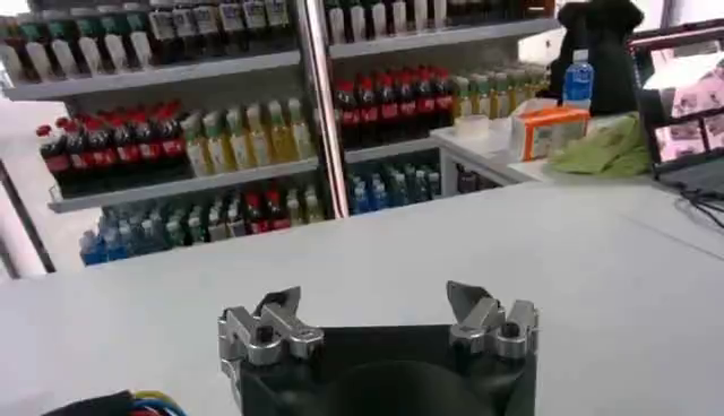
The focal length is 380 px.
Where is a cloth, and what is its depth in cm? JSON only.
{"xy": [609, 155], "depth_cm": 67.0}
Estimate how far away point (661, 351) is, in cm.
30.3
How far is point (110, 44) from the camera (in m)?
1.139
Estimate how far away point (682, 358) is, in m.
0.294
